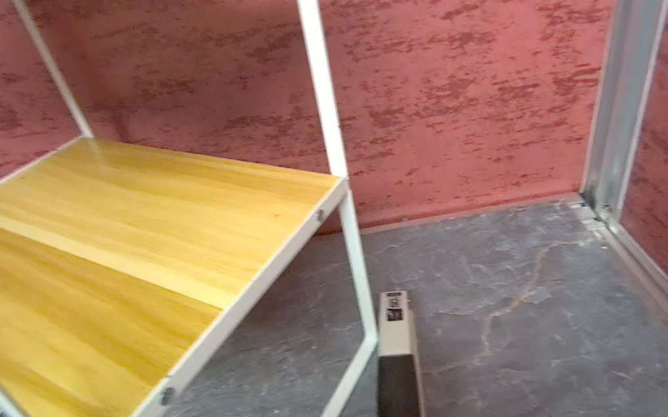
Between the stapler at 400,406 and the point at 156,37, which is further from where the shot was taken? The point at 156,37
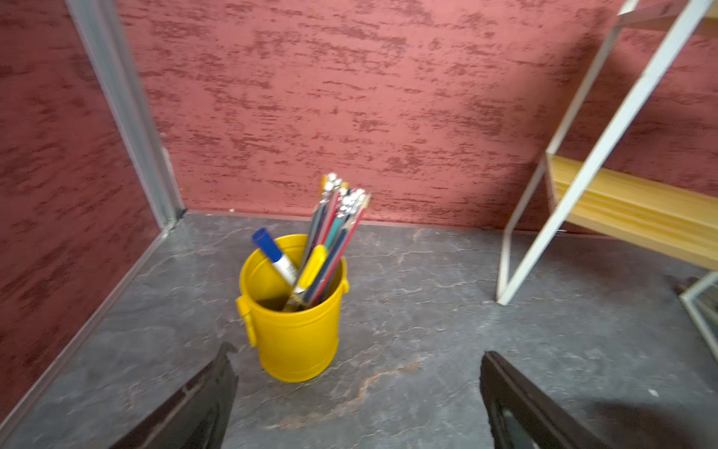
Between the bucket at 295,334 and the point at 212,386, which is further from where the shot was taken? The bucket at 295,334
